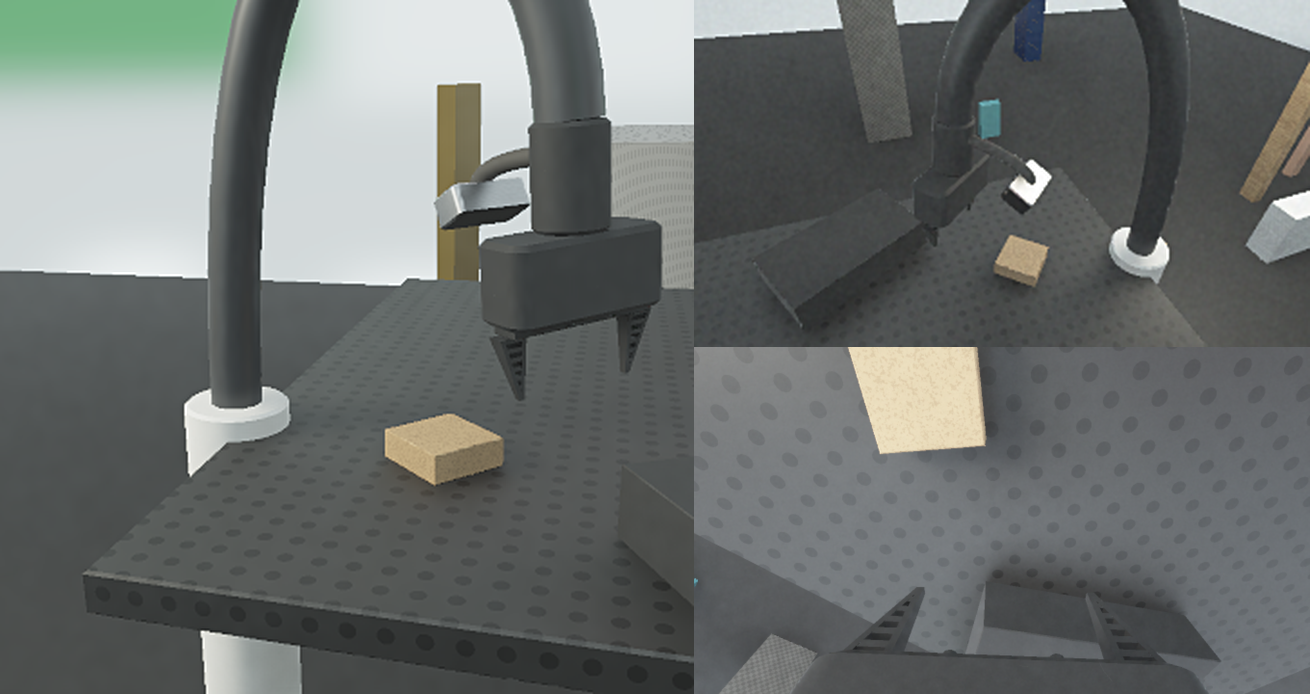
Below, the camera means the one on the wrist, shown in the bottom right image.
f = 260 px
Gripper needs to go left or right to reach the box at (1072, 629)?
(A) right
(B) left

A

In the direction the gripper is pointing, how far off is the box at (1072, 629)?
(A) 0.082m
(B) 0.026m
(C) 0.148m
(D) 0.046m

D

